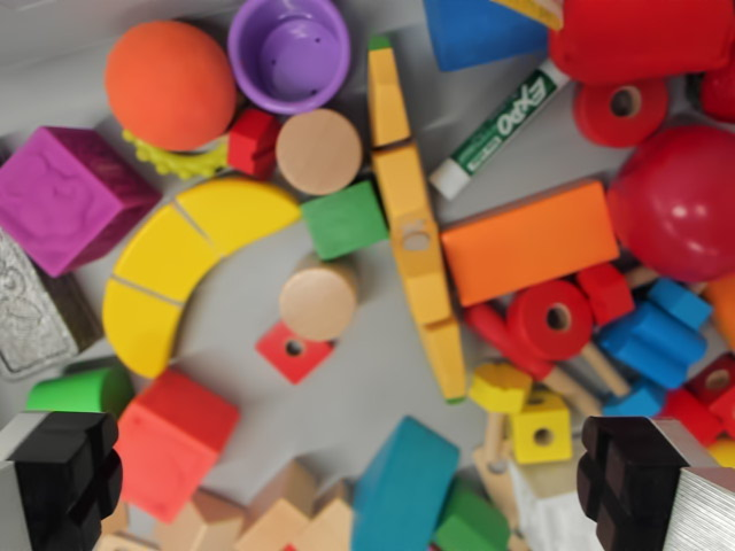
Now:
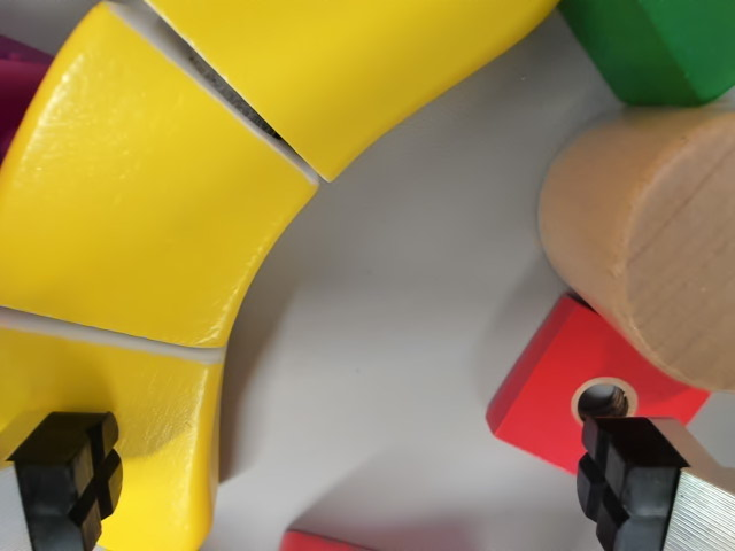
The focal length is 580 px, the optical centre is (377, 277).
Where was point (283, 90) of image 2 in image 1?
[210, 220]
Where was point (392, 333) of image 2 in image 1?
[230, 302]
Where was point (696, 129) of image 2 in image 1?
[306, 267]
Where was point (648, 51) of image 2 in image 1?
[314, 241]
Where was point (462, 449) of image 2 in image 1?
[243, 353]
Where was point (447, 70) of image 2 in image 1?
[259, 228]
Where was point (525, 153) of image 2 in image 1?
[291, 255]
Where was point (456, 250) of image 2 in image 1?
[260, 280]
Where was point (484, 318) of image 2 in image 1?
[264, 306]
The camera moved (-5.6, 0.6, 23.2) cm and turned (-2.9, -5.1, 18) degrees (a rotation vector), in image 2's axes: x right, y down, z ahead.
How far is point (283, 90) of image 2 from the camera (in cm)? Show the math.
In image 1: (210, 220)
Lens distortion: small
Corrected for the turn = (210, 220) rotated by (2.9, 5.1, -18) degrees = (250, 238)
Parallax in y = 238 − 90 = 148 px
Pixels from centre = 238 − 277 = -39 px
Depth = (focal length × move down − pixels from centre × move ahead) / parallax = (580 × 0.6 − (-39) × 23.2) / 148 = (348 − (-904.8)) / 148 = 1252.8 / 148 = 8.5 cm
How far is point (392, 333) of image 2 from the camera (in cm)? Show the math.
In image 1: (230, 302)
Lens distortion: small
Corrected for the turn = (230, 302) rotated by (2.9, 5.1, -18) degrees = (293, 308)
Parallax in x = 293 − 392 = -99 px
Pixels from centre = 293 − 377 = -84 px
Depth = (focal length × move right − pixels from centre × move ahead) / parallax = (580 × (-5.6) − (-84) × 23.2) / (-99) = (-3248 − (-1948.8)) / (-99) = -1299.2 / (-99) = 13.1 cm
